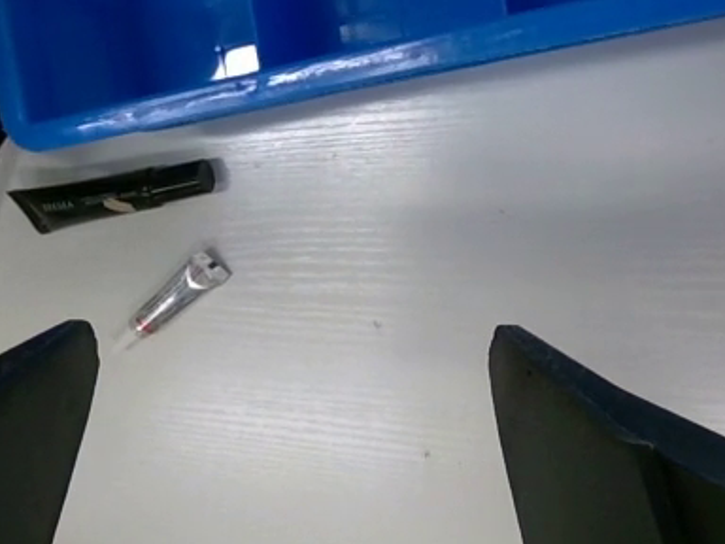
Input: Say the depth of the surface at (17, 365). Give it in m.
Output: 0.113
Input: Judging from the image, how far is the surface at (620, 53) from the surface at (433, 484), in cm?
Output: 19.6
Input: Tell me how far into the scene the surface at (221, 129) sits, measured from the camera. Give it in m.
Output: 0.322
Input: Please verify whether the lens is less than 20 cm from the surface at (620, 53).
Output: nope
